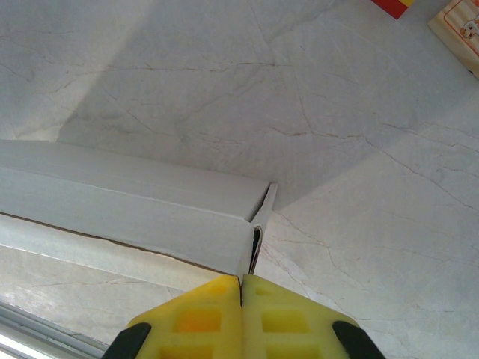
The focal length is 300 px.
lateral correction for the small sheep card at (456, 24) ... right
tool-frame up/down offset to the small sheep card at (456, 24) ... up by 7.9 cm
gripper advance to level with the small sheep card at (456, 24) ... 13.6 cm
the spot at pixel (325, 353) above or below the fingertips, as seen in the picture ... below
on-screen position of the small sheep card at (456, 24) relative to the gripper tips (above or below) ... above
